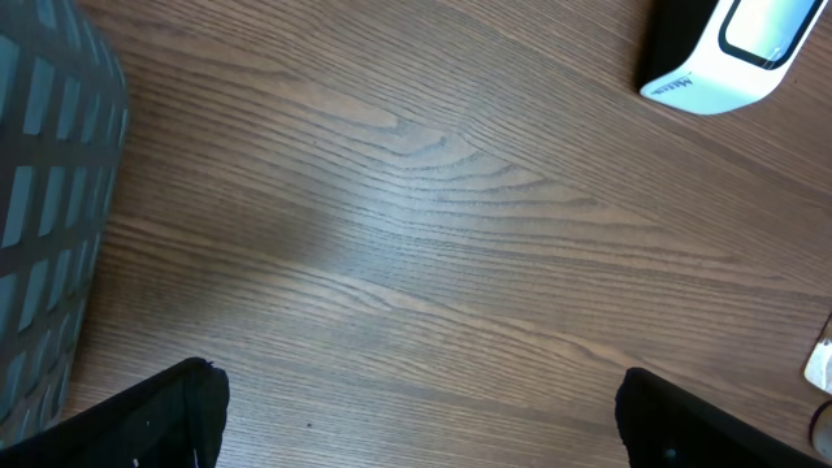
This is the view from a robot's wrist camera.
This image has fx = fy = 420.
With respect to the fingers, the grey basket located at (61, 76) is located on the left.
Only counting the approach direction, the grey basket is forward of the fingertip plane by 8.8cm.
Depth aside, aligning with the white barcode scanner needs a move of 22.1cm to the right and 6.3cm up.
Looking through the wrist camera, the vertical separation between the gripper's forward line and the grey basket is 5.8cm up.
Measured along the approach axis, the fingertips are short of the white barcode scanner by 25.9cm.
